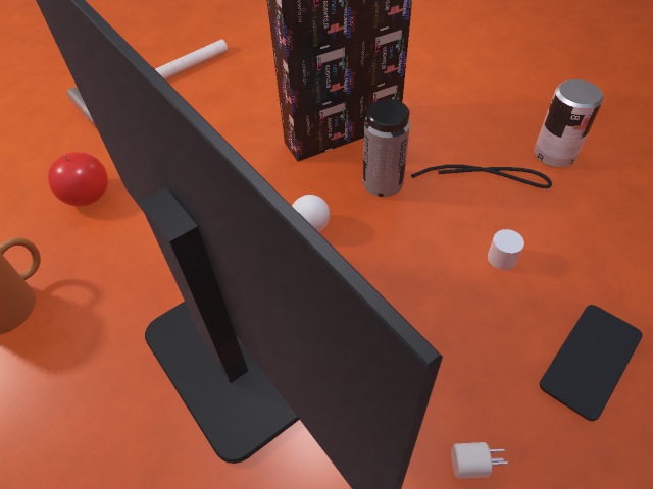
Taking depth into account, what's the distance between the cylinder located at (505, 249) and the phone located at (591, 362)? Give it in m. Answer in a sentence. Answer: From the cylinder located at (505, 249) to the phone located at (591, 362) it is 0.169 metres.
Find the real distance, not the image one, between the spot at pixel (548, 97) and the jar located at (386, 147). Give it in m. Answer in a sentence. Answer: As the crow flies, the spot at pixel (548, 97) to the jar located at (386, 147) is 0.405 metres.
distance from camera to the mug located at (15, 287)? Give it in m. Answer in a sentence. Answer: The mug located at (15, 287) has a depth from the camera of 0.671 metres.
What's the depth to the cylinder located at (505, 249)? Give it in m. Answer in a sentence. Answer: Relative to the camera, the cylinder located at (505, 249) sits at a depth of 0.697 metres.
Let me know the depth of the spot at pixel (589, 363). Give it in m. Answer in a sentence. Answer: From the lens, the spot at pixel (589, 363) is about 0.628 metres away.
